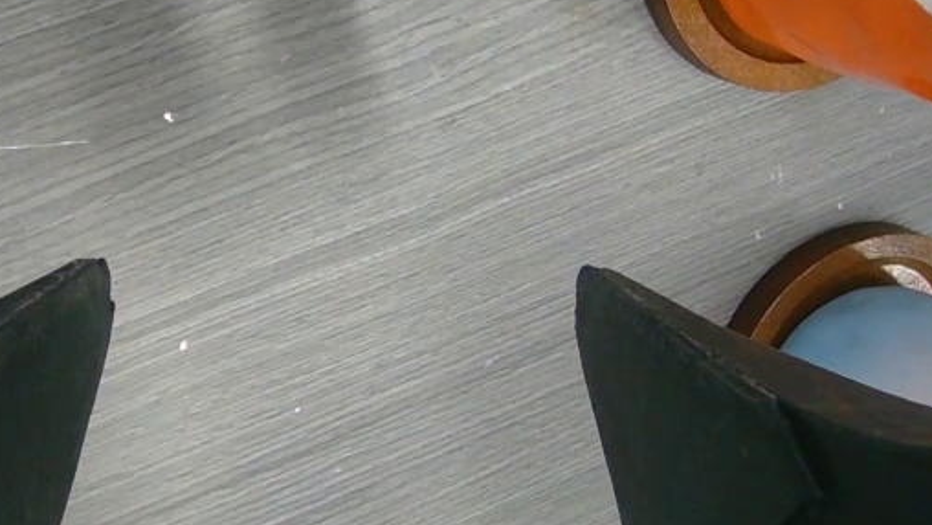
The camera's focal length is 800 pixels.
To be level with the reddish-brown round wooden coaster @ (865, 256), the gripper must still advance 8.0 centimetres.
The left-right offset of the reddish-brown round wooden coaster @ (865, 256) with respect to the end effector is 18.8 centimetres right.
